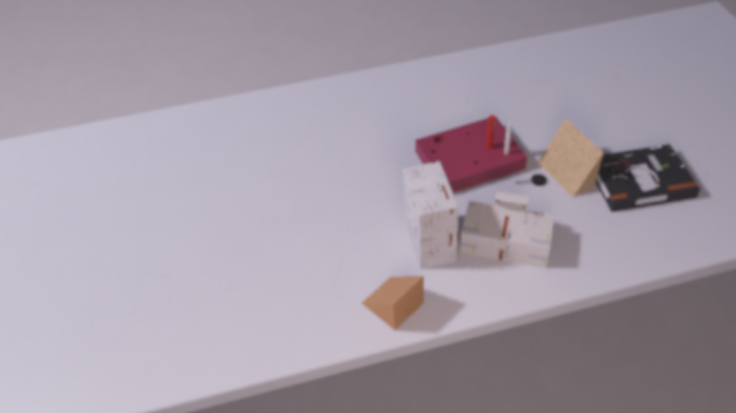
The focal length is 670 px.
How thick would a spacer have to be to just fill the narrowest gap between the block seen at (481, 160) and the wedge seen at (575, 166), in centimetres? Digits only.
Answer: 3
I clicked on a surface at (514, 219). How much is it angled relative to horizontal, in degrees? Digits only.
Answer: 0
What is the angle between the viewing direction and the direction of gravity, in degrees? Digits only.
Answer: 41
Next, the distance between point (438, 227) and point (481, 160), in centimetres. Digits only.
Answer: 21
